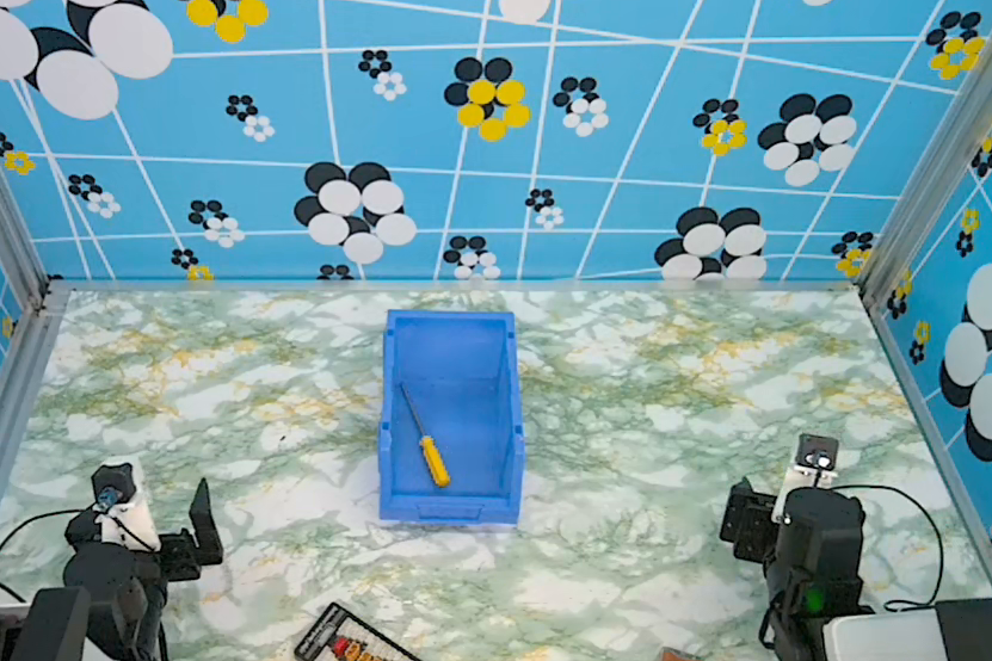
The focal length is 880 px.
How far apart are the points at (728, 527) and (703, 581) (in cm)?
8.6
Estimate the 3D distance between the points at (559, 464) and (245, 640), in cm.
41.1
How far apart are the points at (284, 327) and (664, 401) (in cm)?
50.2
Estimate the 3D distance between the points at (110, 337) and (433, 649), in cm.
60.0
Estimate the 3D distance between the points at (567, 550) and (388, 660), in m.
0.24
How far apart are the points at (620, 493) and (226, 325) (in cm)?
55.5
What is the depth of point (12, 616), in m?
0.56
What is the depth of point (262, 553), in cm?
97.4
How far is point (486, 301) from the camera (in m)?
1.21
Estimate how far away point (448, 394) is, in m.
1.11
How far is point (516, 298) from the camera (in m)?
1.22
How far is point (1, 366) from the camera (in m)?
1.20
